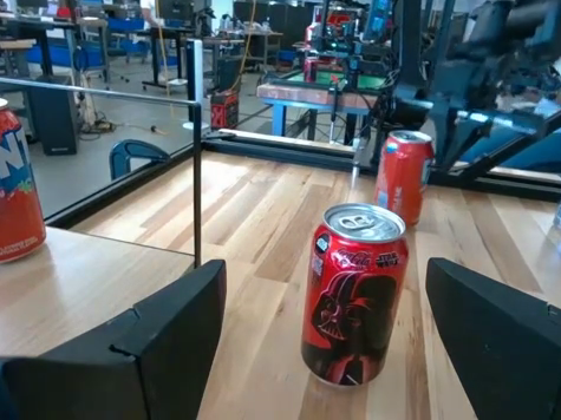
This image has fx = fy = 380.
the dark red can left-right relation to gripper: right
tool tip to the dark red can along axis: 109 mm
